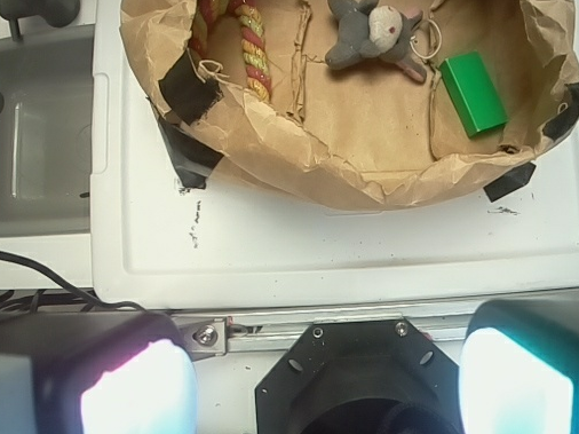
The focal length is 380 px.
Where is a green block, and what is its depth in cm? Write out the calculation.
Pixel: (466, 79)
Edges: (456, 56), (489, 128)
Apparent size = sqrt((489 - 456)**2 + (128 - 56)**2) = 79 px
Actual size ~ 6.0 cm
Depth = focal length * actual size / apparent size = 380 * 6.0 / 79 = 28.9 cm
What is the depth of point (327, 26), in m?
0.303
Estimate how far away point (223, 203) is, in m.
0.297
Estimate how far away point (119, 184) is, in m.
0.300
